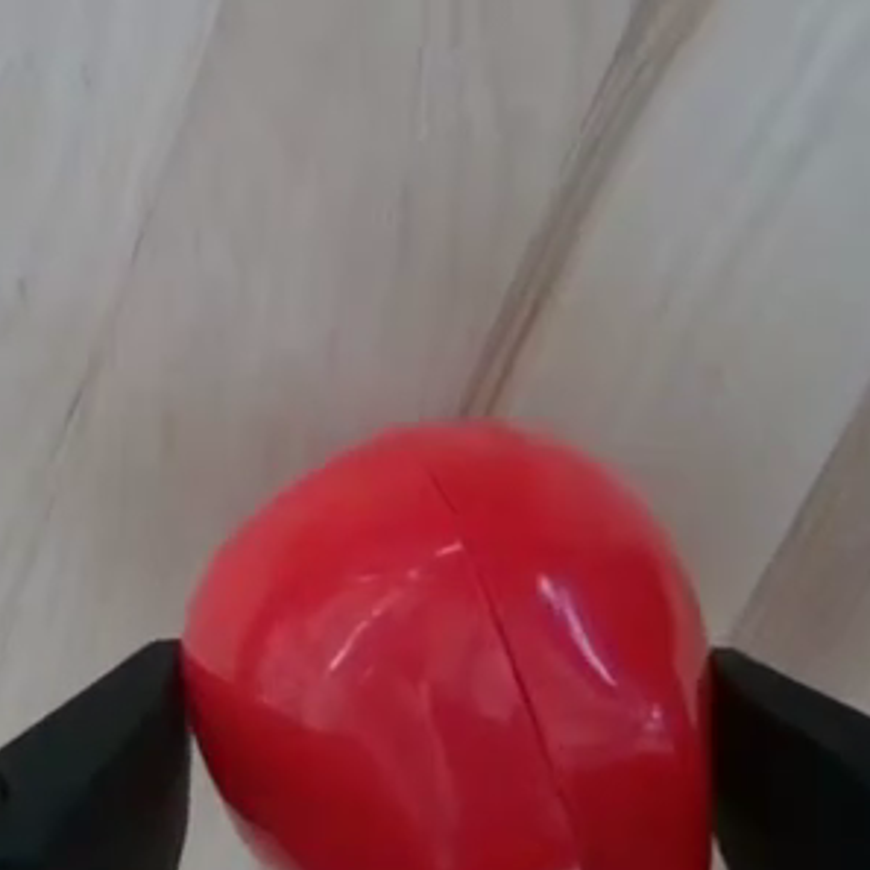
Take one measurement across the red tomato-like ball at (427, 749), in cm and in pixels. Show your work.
Actual size ≈ 5.0 cm
Edges: (270, 862), (679, 568)
Size in the image = √((679 - 270)² + (862 - 568)²) = 504 px
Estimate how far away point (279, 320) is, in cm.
12.6
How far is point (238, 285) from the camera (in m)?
0.12
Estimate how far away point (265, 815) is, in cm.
9.3
